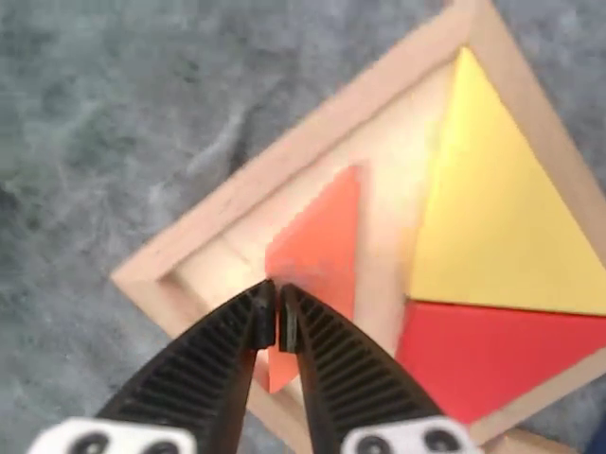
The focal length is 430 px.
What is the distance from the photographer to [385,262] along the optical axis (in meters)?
0.127

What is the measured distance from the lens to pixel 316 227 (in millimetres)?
122

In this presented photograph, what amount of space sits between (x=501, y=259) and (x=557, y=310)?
1.00 inches

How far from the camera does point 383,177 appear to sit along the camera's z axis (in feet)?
0.388

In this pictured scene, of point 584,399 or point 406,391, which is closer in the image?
point 406,391

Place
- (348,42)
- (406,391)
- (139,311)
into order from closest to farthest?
(406,391) → (348,42) → (139,311)

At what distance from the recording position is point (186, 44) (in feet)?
0.353

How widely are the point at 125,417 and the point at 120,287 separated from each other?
0.055m

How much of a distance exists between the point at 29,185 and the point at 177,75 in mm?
52

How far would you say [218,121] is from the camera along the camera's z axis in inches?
4.48

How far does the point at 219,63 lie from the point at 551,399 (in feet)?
0.466

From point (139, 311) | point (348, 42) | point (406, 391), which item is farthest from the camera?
point (139, 311)

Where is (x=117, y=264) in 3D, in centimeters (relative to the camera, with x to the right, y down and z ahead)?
(-5.3, 1.2, 12.8)

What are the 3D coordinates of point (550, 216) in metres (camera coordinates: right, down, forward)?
(0.067, -0.002, 0.115)

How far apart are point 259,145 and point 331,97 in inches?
0.89

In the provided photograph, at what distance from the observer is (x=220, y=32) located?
107 mm

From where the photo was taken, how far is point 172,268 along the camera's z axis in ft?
0.410

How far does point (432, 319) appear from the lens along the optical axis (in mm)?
127

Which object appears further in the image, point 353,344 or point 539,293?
point 539,293

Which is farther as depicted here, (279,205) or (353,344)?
(279,205)

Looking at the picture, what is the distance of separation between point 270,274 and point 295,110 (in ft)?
0.154

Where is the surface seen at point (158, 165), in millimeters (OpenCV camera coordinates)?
(-38, -16, 118)

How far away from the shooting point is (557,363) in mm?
131
